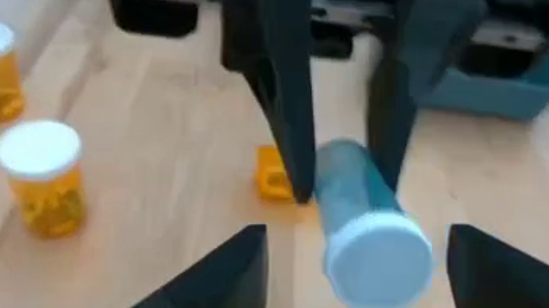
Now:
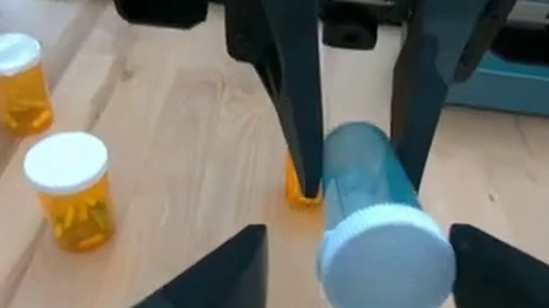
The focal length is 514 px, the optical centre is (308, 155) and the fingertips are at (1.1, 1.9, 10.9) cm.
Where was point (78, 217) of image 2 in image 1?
[49, 204]
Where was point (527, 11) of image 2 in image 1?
[487, 34]
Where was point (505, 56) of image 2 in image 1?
[466, 70]
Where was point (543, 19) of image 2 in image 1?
[499, 41]
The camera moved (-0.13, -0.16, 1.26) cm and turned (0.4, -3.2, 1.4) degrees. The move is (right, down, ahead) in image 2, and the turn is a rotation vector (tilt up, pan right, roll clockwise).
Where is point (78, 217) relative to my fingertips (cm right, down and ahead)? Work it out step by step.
In image 1: (49, 204)
Lens distortion: small
Corrected for the turn = (49, 204) rotated by (-0.4, 3.2, -1.4) degrees = (85, 212)
Disparity in x = 85 - 78 = 7 px, too small to triangulate
Depth by eye ≈ 30.4 cm
Right of the camera = (x - centre x) × depth / focal length = (78 - 308) × 30.4 / 514 = -13.6 cm
Down from the camera = (y - centre y) × depth / focal length = (217 - 155) × 30.4 / 514 = 3.7 cm
Offset = (right, down, depth) - fingertips = (-13.6, 3.7, 30.4) - (1.1, 1.9, 10.9) = (-14.7, 1.8, 19.5) cm
Would the fingertips close on that exact spot? no
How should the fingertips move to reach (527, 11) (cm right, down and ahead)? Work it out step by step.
In image 1: (487, 34)
Lens distortion: too large to triangulate
Depth by eye ≈ 18.3 cm
Right of the camera = (x - centre x) × depth / focal length = (527 - 308) × 18.3 / 514 = 7.8 cm
Down from the camera = (y - centre y) × depth / focal length = (11 - 155) × 18.3 / 514 = -5.1 cm
Offset = (right, down, depth) - fingertips = (7.8, -5.1, 18.3) - (1.1, 1.9, 10.9) = (6.7, -7.0, 7.4) cm
Would the fingertips close on that exact spot? no
